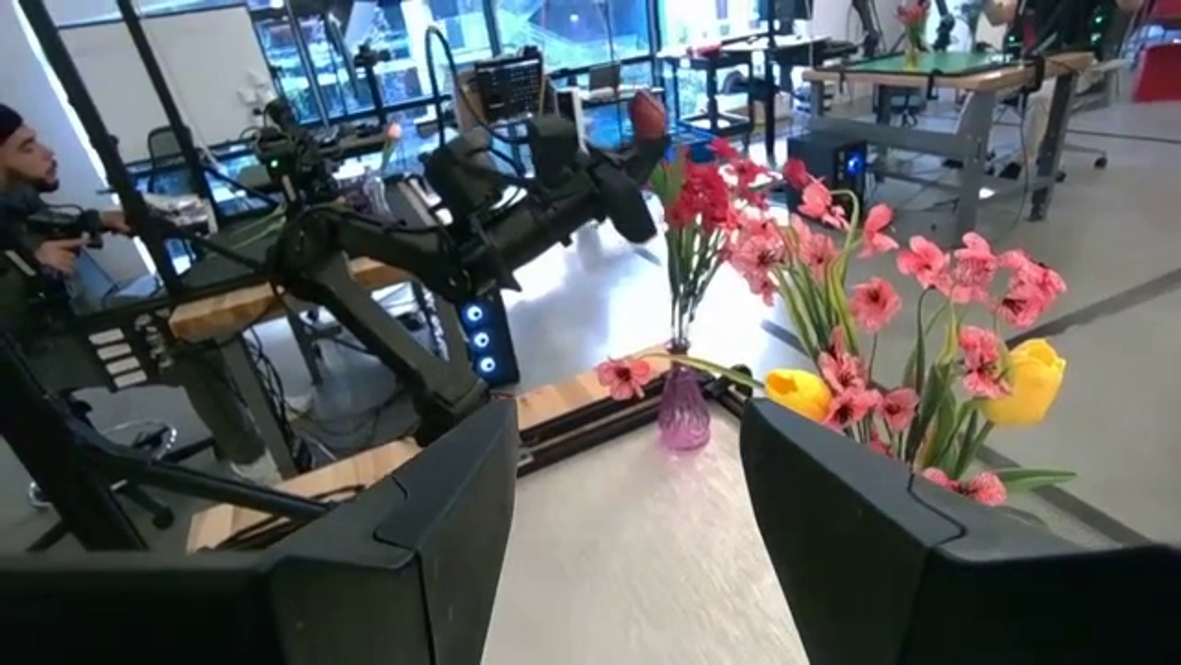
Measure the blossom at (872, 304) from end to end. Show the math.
True size: about 2.9 cm
Opposite edges: (854, 317), (894, 290)
Size in pixels = sqrt((894 - 854)^2 + (317 - 290)^2) = 48 px
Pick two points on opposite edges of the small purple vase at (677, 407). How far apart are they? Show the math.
True size: about 6.8 cm
Opposite edges: (659, 407), (707, 407)
Size in pixels = 707 - 659 = 48 px
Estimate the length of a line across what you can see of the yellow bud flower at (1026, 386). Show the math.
True size: about 4.7 cm
Opposite edges: (1006, 425), (1048, 345)
Size in pixels = sqrt((1048 - 1006)^2 + (425 - 345)^2) = 90 px
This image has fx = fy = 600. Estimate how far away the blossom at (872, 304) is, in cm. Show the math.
Distance = focal length * true size / size in pixels = 600 * 2.9 / 48 = 36.2 cm
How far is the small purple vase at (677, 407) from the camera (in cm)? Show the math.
Distance = focal length * true size / size in pixels = 600 * 6.8 / 48 = 85.0 cm
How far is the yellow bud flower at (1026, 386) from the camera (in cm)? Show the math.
Distance = focal length * true size / size in pixels = 600 * 4.7 / 90 = 31.3 cm
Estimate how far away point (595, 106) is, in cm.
460.5
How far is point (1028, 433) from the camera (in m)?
1.865
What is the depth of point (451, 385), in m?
0.726
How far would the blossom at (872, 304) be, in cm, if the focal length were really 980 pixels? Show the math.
Distance = focal length * true size / size in pixels = 980 * 2.9 / 48 = 59.2 cm
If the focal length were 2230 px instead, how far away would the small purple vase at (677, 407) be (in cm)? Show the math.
Distance = focal length * true size / size in pixels = 2230 * 6.8 / 48 = 315.9 cm
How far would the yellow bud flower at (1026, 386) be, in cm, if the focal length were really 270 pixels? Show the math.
Distance = focal length * true size / size in pixels = 270 * 4.7 / 90 = 14.1 cm
